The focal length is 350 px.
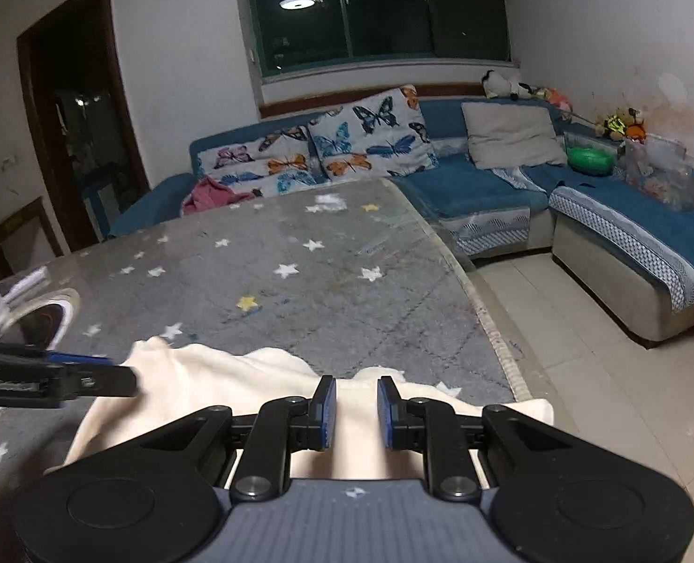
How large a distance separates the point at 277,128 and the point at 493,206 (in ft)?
3.827

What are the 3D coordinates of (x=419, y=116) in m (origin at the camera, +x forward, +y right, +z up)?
(1.688, 0.380, 0.882)

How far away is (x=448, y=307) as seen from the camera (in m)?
0.262

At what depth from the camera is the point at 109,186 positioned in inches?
108.12

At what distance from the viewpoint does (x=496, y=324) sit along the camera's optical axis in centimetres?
23.8

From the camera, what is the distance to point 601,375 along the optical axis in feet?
2.874

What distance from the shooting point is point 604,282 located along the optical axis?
3.518ft

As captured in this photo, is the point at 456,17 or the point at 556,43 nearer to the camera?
the point at 556,43

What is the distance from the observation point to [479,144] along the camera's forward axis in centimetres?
173.3

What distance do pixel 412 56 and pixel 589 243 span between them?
6.564ft

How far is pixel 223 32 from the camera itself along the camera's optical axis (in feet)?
4.930

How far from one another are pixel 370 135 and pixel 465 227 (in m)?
0.720

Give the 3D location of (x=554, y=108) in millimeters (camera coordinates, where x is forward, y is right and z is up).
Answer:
(1713, 1288, 1111)

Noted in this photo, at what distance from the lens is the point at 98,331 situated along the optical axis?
0.309 metres

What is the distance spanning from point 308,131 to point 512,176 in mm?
1063

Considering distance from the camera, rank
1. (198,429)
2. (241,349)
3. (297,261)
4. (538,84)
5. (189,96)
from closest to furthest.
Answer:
1. (198,429)
2. (241,349)
3. (297,261)
4. (189,96)
5. (538,84)

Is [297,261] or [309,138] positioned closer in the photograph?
[297,261]

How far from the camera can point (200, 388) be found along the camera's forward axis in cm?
18.1

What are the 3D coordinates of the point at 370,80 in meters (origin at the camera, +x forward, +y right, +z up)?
(2.149, 0.158, 1.407)

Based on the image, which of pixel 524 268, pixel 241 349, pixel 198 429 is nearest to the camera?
pixel 198 429

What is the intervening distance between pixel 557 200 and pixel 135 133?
2.276 metres

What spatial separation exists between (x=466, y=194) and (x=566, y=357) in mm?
786

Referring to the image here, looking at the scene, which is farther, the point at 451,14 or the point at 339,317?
the point at 451,14
